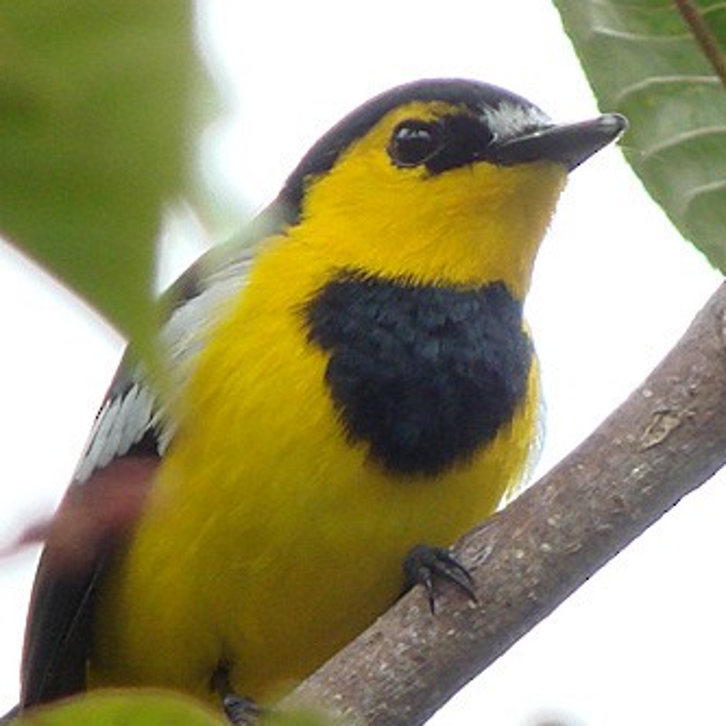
Measured across, the bird near column 312, row 406 comes to 5 centimeters.
